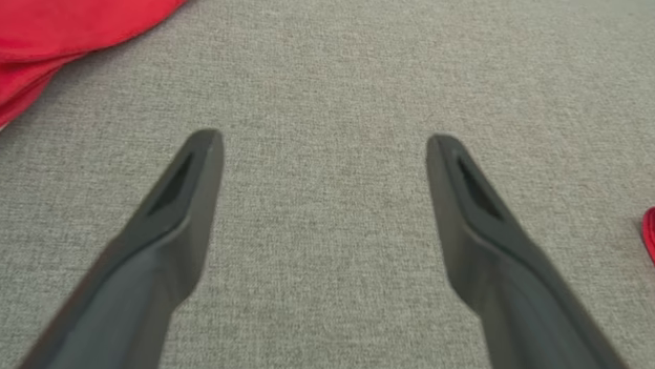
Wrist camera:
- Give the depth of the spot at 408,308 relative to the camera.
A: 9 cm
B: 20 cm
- B
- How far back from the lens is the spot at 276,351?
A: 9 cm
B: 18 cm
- B
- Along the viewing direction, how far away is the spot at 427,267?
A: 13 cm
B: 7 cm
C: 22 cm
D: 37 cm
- C
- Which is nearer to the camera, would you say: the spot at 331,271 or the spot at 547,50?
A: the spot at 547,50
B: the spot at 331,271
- B
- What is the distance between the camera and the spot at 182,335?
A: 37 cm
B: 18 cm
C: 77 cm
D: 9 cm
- B
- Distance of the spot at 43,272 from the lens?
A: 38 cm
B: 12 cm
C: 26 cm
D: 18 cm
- D
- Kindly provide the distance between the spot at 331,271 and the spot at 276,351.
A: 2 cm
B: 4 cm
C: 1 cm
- B
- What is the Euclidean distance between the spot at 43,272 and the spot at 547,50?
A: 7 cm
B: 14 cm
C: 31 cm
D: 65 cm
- C
